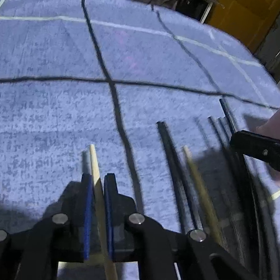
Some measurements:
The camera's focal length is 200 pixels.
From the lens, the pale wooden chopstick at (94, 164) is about 0.130 metres away.
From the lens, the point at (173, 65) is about 0.263 metres away.
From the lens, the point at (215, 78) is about 0.293 metres away.
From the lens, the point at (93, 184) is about 0.121 metres away.
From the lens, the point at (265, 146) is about 0.142 metres away.
